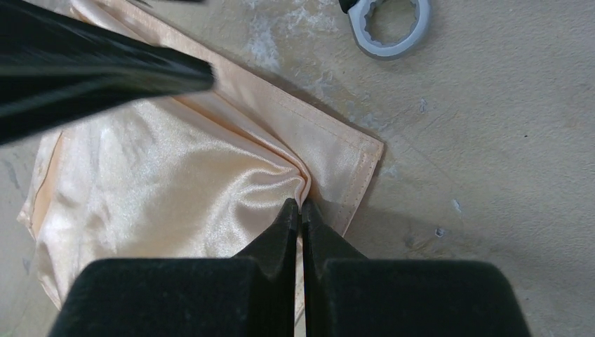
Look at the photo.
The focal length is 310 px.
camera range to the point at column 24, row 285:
314 mm
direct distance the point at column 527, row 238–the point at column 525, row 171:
26 mm
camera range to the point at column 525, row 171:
113 mm
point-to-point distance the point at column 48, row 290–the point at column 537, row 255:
387 mm
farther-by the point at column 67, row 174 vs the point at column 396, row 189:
123 mm
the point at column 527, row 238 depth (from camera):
115 mm
